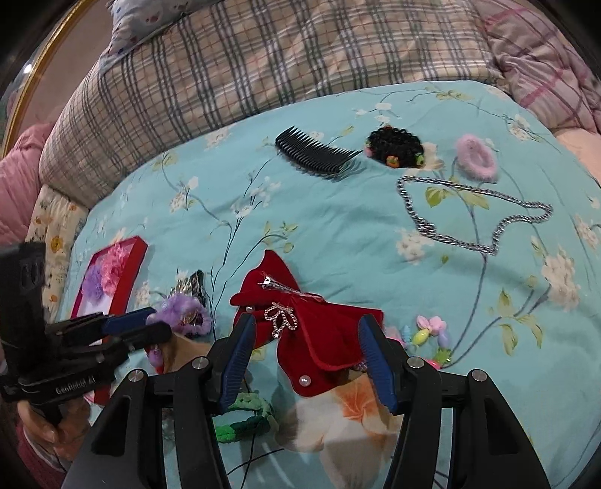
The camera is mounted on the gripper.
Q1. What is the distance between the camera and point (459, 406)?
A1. 58 millimeters

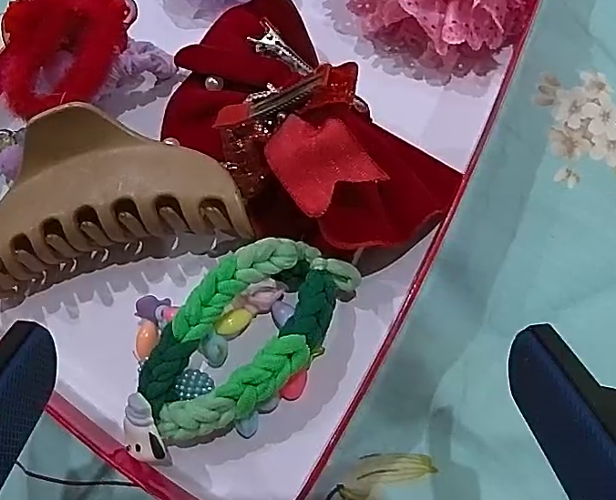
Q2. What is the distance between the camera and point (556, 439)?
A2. 89 millimeters

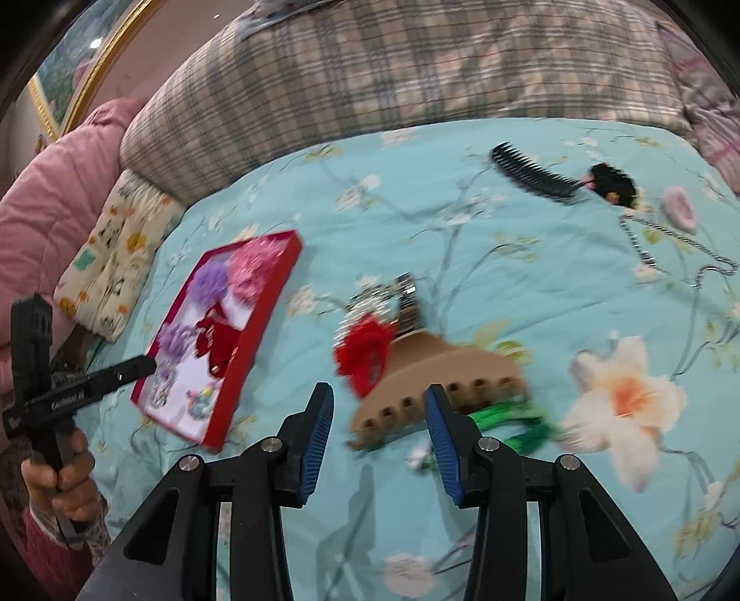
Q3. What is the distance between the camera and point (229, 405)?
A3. 248 millimeters

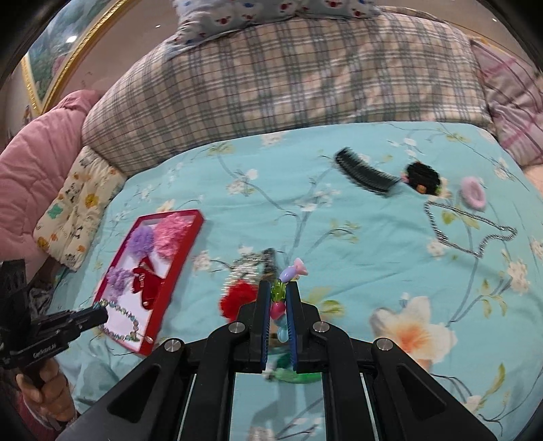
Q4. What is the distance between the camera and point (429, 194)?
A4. 256 millimeters

